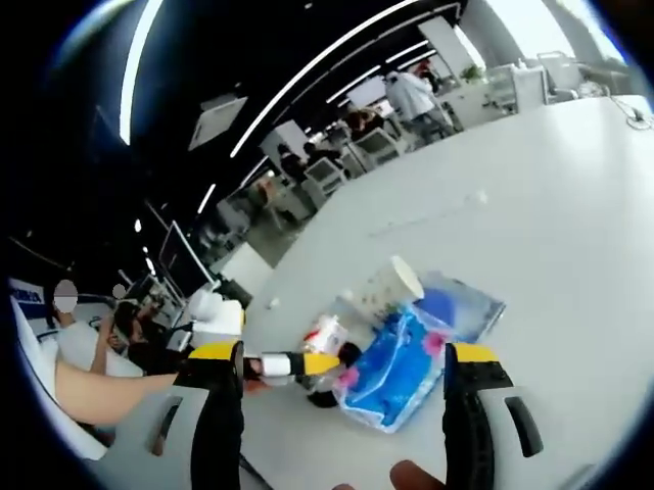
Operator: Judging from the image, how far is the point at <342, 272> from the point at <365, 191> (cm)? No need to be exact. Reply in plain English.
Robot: Looks like 48 cm.
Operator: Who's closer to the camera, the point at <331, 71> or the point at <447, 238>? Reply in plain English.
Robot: It looks like the point at <447, 238> is nearer.
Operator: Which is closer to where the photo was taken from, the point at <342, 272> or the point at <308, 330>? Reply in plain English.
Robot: The point at <308, 330>, I think.
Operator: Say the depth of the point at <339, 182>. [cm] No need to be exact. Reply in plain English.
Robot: Roughly 316 cm from the viewpoint.
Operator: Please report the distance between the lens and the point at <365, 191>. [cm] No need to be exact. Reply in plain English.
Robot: 87 cm.
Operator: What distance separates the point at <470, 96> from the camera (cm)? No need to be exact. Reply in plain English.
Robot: Estimated at 192 cm.
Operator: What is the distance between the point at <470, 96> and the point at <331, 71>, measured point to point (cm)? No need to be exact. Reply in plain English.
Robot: Looks like 366 cm.
